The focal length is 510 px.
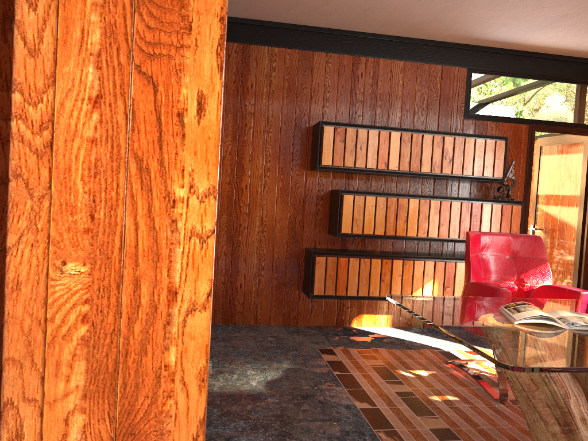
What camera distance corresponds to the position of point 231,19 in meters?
4.21

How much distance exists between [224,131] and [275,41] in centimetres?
88

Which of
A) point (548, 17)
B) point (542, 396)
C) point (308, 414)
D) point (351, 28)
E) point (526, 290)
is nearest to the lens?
point (542, 396)

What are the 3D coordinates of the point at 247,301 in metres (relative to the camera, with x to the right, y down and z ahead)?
(-0.40, 0.69, 4.38)

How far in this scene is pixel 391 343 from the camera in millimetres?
4065

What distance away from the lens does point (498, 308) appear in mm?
2486

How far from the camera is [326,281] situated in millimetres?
4153

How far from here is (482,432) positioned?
254 centimetres

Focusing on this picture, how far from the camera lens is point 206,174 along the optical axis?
88cm

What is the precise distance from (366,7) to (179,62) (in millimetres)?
3348

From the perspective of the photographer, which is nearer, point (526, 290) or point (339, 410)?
point (339, 410)

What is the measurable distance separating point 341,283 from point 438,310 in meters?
1.86

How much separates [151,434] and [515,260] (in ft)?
10.6

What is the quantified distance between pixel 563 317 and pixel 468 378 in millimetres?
1214

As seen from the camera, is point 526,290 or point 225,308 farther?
point 225,308

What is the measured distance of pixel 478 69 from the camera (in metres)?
4.61

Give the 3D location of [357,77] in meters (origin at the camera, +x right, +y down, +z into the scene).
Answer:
(0.55, -1.25, 4.43)

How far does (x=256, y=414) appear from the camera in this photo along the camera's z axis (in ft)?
8.53

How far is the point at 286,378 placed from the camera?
315 centimetres

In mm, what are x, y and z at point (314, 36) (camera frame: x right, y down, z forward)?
(179, -1571, 4346)

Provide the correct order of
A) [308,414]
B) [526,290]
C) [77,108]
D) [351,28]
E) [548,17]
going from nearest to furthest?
[77,108]
[308,414]
[526,290]
[548,17]
[351,28]

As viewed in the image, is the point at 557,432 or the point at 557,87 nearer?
the point at 557,432

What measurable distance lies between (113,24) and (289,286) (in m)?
3.71
